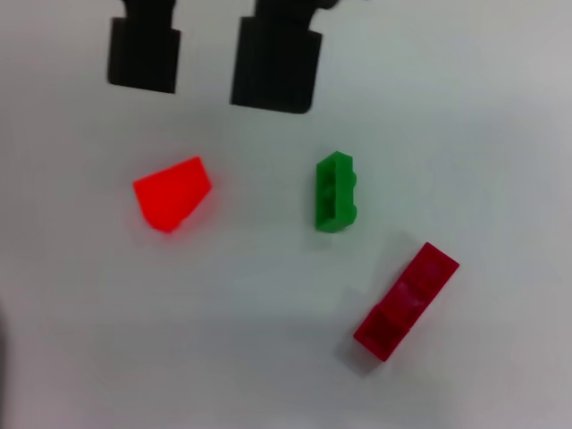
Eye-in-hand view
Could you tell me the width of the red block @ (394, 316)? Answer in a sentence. The red block @ (394, 316) is approximately 1.4 cm in width.
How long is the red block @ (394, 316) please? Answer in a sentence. Physically, the red block @ (394, 316) is about 4.6 cm in length.
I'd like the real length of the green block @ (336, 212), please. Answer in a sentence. A ruler laid along the green block @ (336, 212) would read about 3.3 cm.
